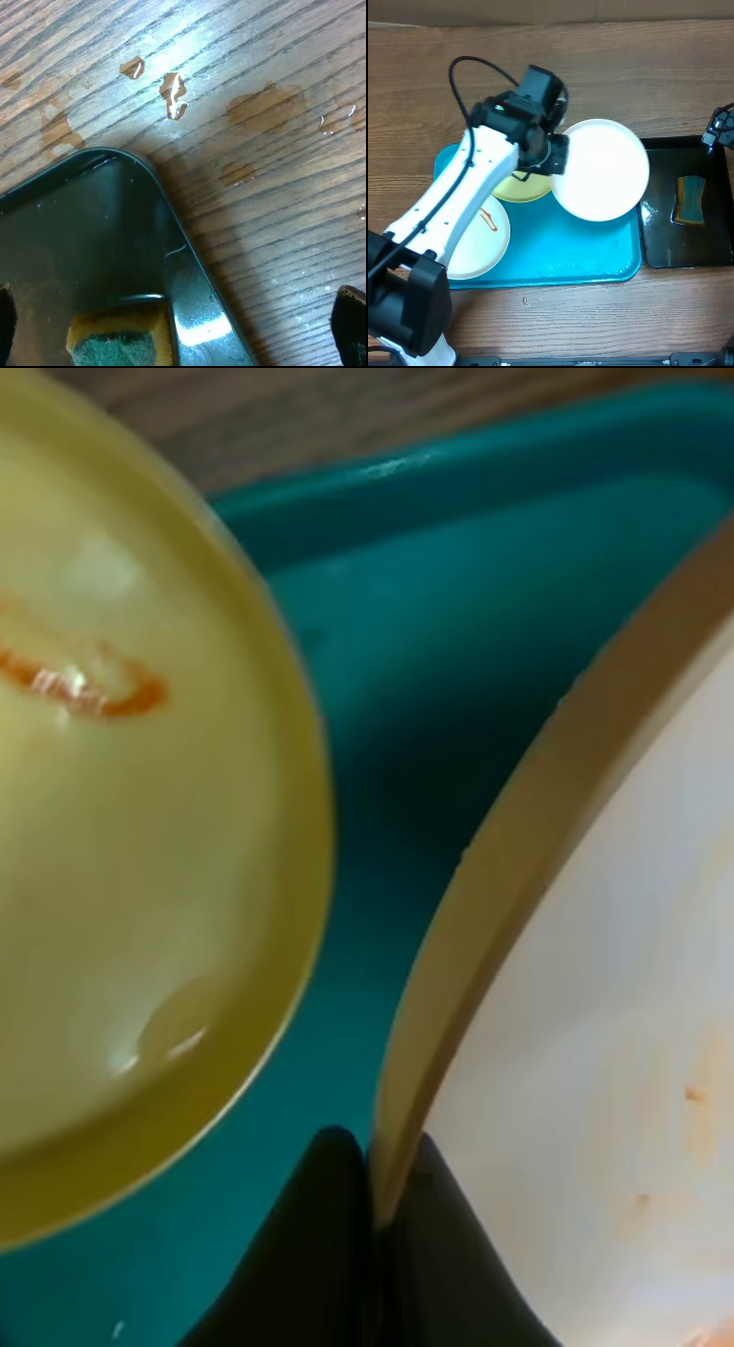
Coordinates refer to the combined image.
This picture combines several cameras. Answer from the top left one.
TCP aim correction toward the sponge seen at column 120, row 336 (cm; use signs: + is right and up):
(-3, -6)
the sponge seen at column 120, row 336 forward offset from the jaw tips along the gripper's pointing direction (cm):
4
